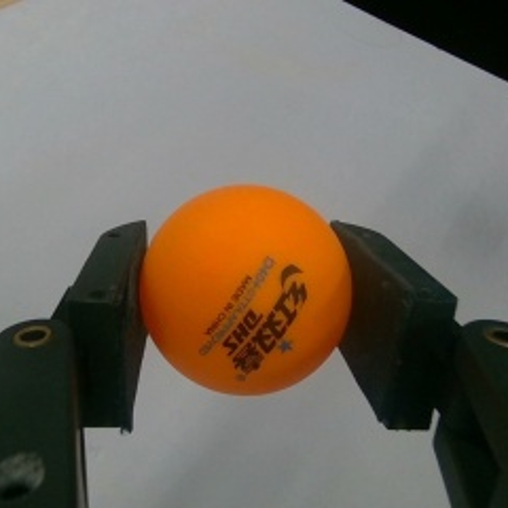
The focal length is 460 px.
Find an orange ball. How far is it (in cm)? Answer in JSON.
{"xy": [244, 269], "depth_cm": 8.2}
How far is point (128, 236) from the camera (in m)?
0.101
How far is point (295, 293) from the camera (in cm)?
8.3
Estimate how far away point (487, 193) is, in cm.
28.4
